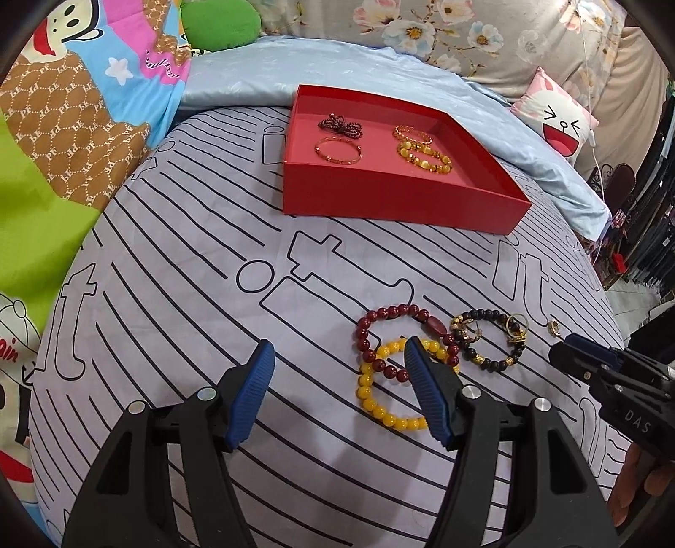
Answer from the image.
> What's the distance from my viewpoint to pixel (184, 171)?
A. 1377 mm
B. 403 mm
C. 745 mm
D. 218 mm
D.
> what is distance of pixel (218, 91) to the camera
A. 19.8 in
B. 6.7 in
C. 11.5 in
C.
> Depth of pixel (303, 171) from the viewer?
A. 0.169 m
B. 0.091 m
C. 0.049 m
A.
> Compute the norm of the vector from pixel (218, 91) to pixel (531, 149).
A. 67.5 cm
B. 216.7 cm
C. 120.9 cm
A.
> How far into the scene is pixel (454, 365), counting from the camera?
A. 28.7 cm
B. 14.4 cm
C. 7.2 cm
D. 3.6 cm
B.
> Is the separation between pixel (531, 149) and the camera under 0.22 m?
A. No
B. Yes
A.
